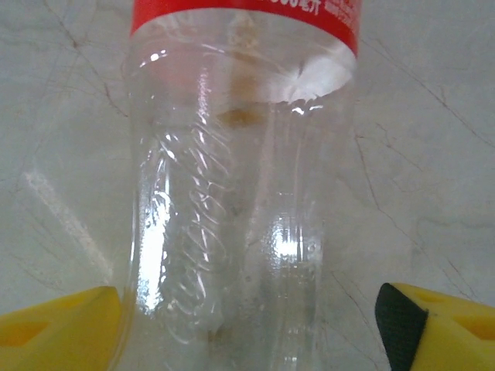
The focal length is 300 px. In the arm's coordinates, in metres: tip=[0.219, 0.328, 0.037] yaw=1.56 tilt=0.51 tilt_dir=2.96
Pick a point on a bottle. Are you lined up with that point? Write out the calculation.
Bottle: at (255, 212)
Going straight down, the gripper lands at: (244, 285)
Error right in the picture: about 0.005 m
Error up in the picture: about 0.026 m
Picture right, in the arm's axes = (cos(yaw), sin(yaw)) = (cos(1.56), sin(1.56)) = (0.011, 1.000)
Picture up, in the arm's axes = (-sin(yaw), cos(yaw)) = (-1.000, 0.011)
Move = error right * picture right + error up * picture up = 0.005 * (0.011, 1.000) + 0.026 * (-1.000, 0.011) = (-0.026, 0.005) m
Target = tip + move = (0.219, 0.328) + (-0.026, 0.005) = (0.193, 0.333) m
Length of the move = sqrt((-0.026)^2 + 0.005^2) = 0.026 m
Lined up (within 0.02 m)? 0.026 >= 0.02, so no
